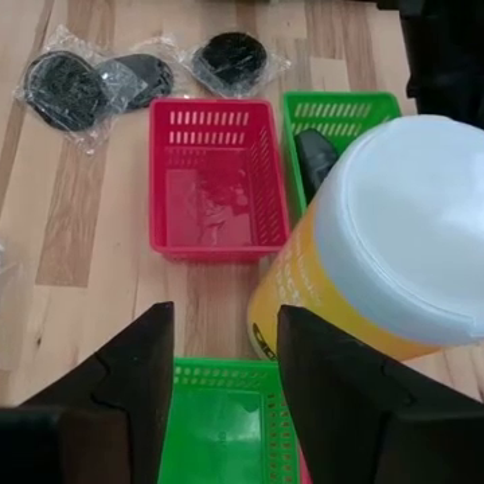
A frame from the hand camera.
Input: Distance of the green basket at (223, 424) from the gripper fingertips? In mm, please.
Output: 267
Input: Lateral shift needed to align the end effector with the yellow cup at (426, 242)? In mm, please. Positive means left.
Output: -90
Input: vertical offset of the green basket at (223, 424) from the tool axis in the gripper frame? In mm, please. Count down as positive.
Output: 200
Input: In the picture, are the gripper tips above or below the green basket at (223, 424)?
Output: above
